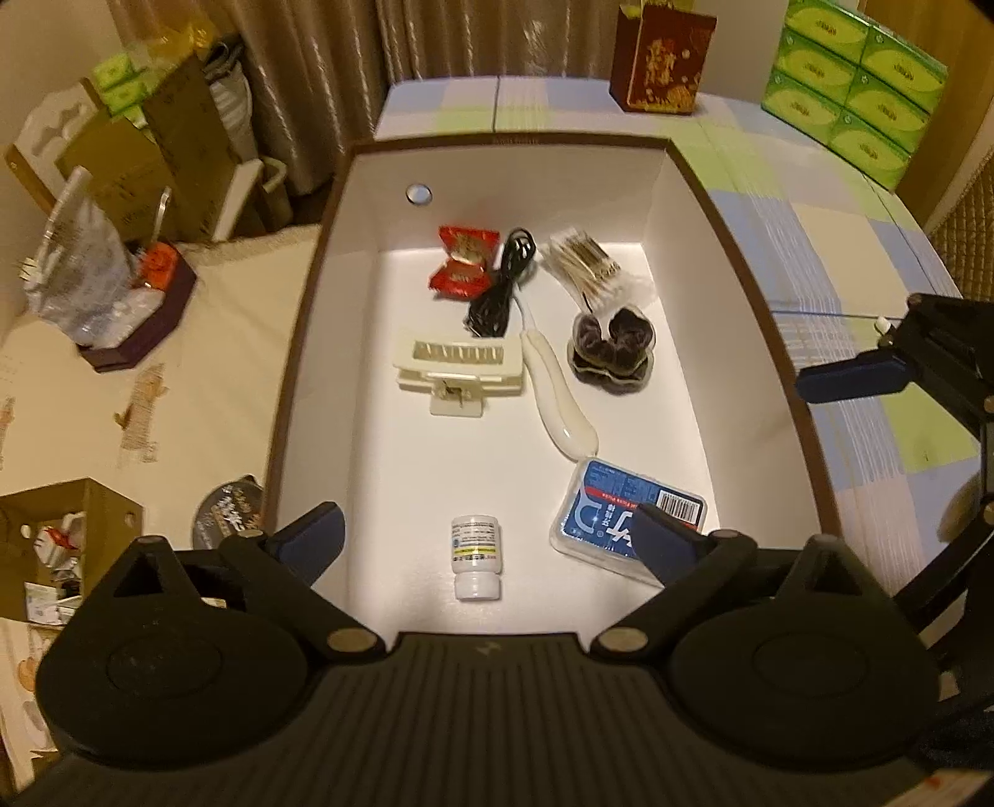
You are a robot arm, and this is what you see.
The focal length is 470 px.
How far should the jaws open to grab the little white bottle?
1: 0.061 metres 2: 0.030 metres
2: 0.030 metres
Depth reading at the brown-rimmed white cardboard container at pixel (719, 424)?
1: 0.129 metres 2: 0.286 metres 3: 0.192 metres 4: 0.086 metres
2: 0.286 metres
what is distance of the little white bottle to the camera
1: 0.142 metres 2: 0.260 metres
2: 0.260 metres
